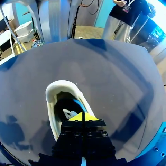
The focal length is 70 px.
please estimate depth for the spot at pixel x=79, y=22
158.0 centimetres

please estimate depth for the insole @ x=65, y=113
11.6 centimetres

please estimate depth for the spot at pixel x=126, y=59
30.5 centimetres

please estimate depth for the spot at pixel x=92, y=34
156.0 centimetres

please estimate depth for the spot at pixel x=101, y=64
26.0 centimetres

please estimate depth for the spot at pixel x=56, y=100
10.8 centimetres

